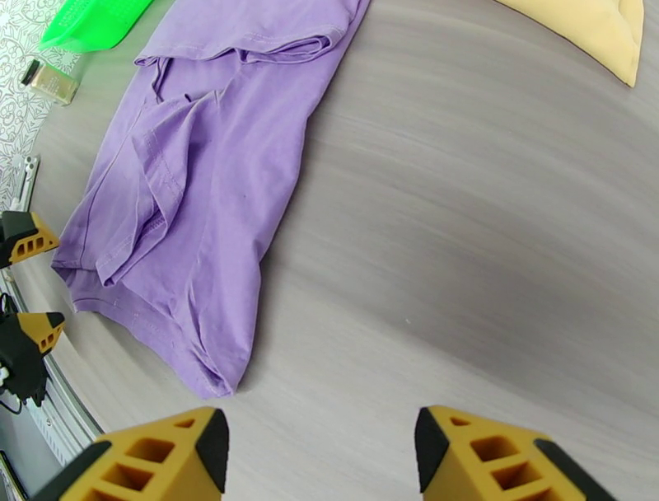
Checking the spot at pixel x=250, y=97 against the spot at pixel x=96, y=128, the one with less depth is the spot at pixel x=250, y=97.
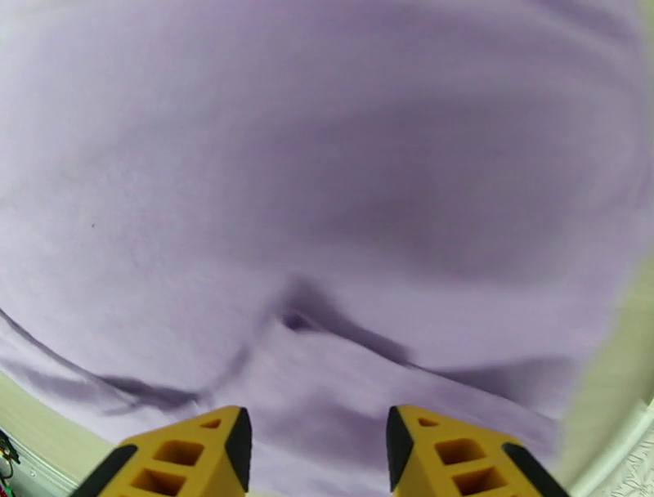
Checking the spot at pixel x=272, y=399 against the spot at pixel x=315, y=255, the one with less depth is the spot at pixel x=315, y=255.
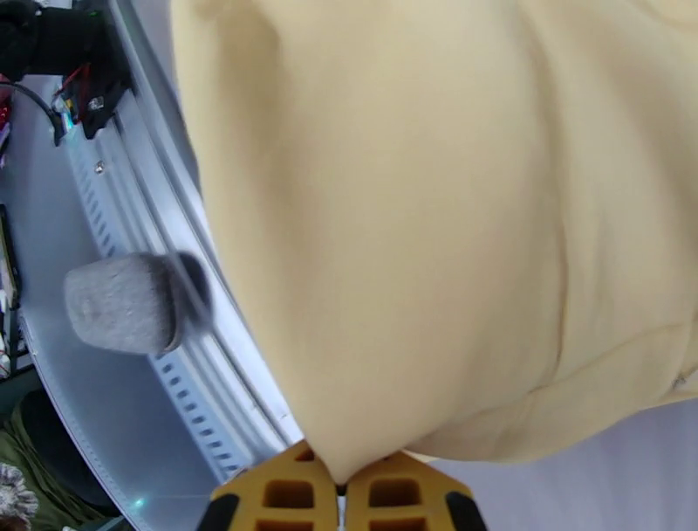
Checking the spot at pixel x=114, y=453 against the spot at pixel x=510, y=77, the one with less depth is the spot at pixel x=510, y=77.
